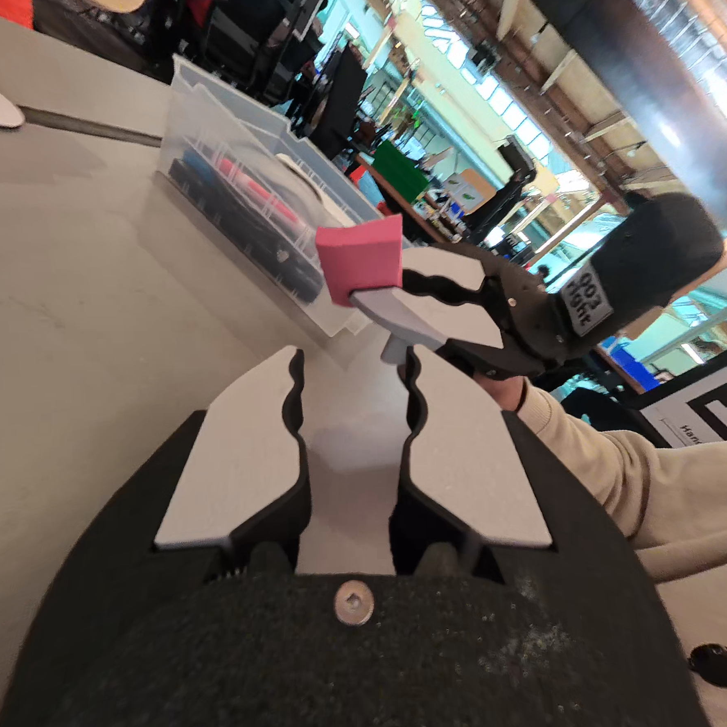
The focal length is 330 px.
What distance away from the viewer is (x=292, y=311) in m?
0.357

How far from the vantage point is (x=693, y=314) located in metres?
4.681

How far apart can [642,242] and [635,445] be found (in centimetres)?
33.9

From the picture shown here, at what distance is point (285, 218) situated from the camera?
333 millimetres

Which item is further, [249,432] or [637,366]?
[637,366]

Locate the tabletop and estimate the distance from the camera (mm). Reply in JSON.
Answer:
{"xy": [72, 299], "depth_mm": 197}

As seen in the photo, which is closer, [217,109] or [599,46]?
[217,109]

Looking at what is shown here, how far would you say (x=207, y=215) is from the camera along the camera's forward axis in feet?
1.198

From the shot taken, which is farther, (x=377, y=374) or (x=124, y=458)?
(x=377, y=374)

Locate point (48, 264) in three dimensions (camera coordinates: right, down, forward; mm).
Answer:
(-196, -61, 203)

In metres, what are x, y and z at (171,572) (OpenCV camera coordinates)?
(-0.033, 0.036, 0.055)

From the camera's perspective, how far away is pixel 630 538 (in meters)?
0.377

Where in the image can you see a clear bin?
(238, 193)

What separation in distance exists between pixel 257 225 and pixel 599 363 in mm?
2461

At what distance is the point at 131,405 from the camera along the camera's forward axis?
0.180m

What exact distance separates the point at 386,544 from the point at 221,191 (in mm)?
368

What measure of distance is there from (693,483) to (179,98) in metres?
0.655

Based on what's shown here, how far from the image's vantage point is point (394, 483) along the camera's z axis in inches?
11.11

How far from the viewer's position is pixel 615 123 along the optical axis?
5003 mm
